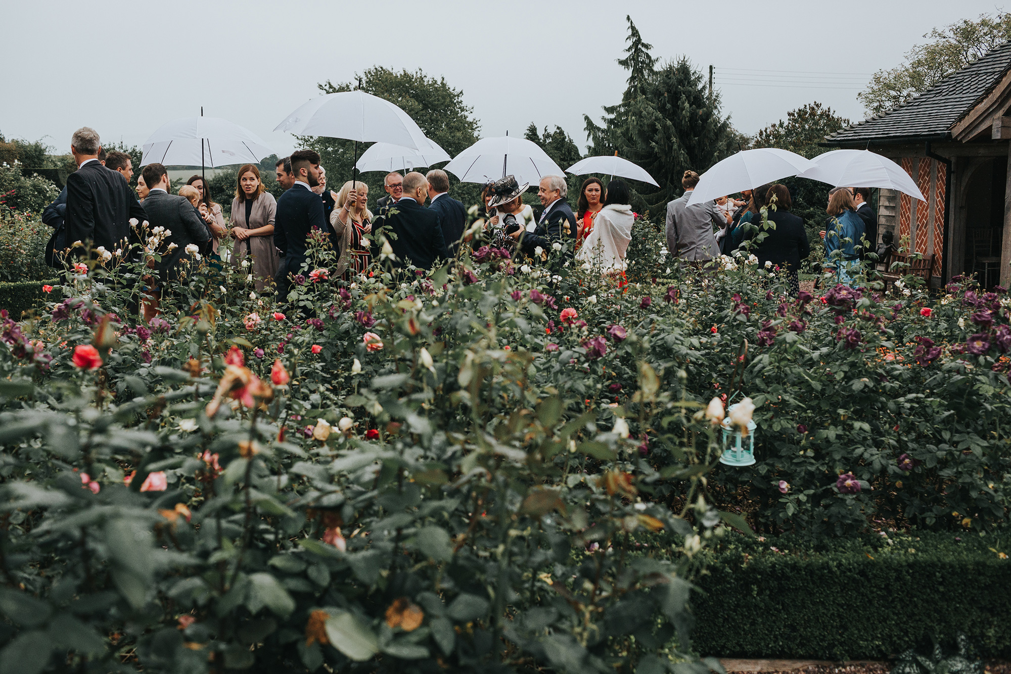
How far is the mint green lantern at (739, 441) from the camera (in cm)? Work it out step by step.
Endpoints: (738, 403), (737, 466)
Physical size: about 22.0 cm
Size in pixels = sqrt((738 - 737)^2 + (466 - 403)^2) = 63 px
Focal length: about 730 px
Distance = focal length * physical size / size in pixels = 730 * 22.0 / 63 = 254.9 cm
